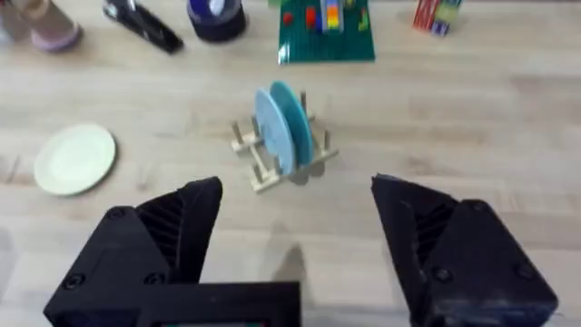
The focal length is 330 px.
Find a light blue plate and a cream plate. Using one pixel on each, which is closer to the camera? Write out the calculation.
Light blue plate: pixel (283, 95), depth ≈ 39.3 cm
Cream plate: pixel (75, 158), depth ≈ 48.8 cm
Compare the depths: 39.3 < 48.8
Closer to the camera: light blue plate
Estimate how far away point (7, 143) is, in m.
0.508
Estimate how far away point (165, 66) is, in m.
0.562
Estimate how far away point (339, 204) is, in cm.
43.8
